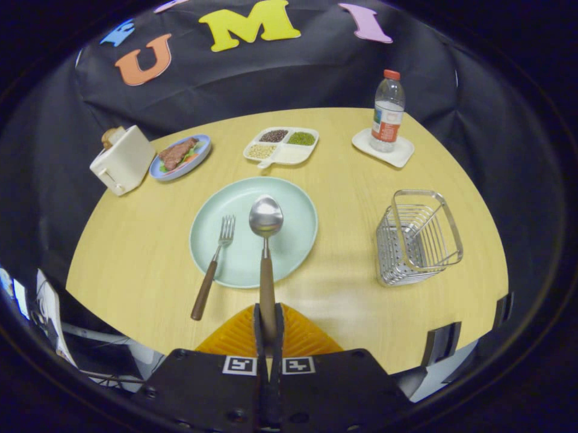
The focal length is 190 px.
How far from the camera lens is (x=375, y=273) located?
0.798ft

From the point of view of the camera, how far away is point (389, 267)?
20.1 cm

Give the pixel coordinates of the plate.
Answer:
(301, 241)

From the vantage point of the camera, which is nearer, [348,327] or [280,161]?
[348,327]

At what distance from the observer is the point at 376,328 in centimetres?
19.3

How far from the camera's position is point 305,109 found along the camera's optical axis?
0.597m

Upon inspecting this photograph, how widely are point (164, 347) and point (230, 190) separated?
0.351 metres

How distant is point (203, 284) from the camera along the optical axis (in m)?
0.214

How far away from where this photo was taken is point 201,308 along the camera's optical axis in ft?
0.604

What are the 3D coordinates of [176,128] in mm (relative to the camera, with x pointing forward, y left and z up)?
(704, 518, 478)

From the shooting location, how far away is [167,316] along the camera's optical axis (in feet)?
0.744

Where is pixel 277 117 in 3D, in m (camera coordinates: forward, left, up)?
(0.575, 0.034, 0.384)

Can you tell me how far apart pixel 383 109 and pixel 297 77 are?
0.469 metres

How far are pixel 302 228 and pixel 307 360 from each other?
0.239 metres

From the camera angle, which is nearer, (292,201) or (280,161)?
(292,201)

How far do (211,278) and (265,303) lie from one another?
12.7 cm

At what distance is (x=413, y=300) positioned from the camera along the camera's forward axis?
0.205m

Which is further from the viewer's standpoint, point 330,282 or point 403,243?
point 330,282

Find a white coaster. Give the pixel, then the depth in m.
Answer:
[400, 153], 0.375 m
